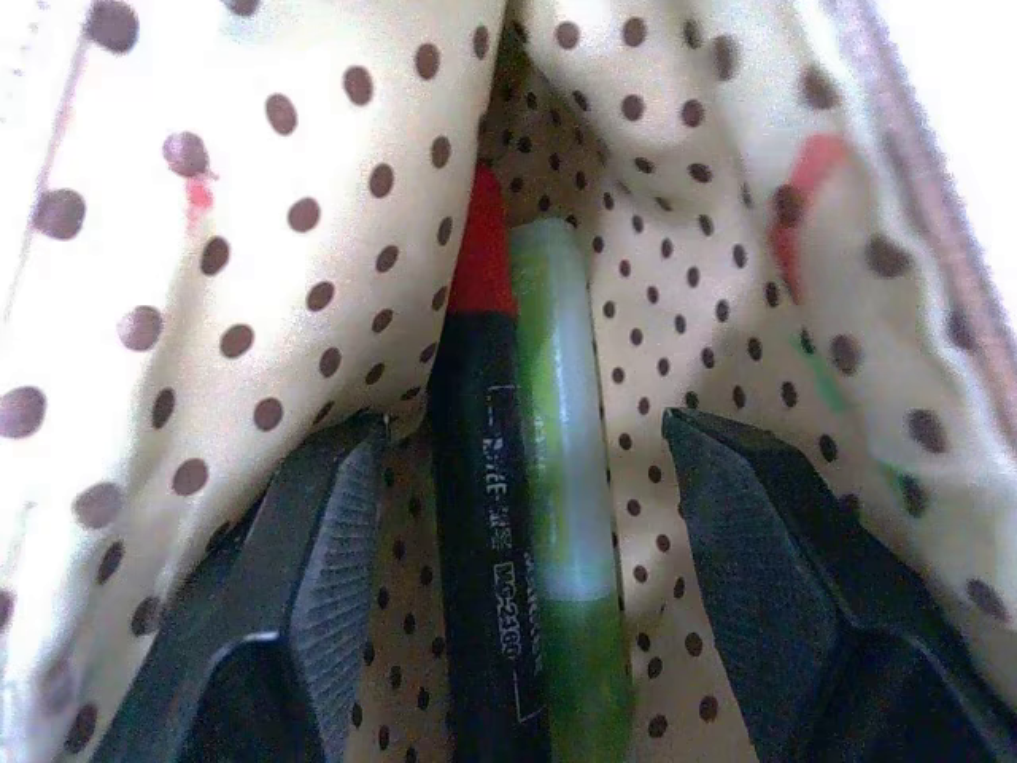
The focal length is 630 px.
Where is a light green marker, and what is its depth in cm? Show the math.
Location: (564, 476)
Edge pixels: (532, 495), (608, 487)
Apparent size = sqrt((608 - 532)^2 + (495 - 487)^2) = 76 px
Actual size ≈ 1.6 cm
Distance = focal length * actual size / apparent size = 630 * 1.6 / 76 = 13.3 cm
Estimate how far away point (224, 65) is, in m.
0.061
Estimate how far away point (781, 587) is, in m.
0.068
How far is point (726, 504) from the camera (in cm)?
8.1
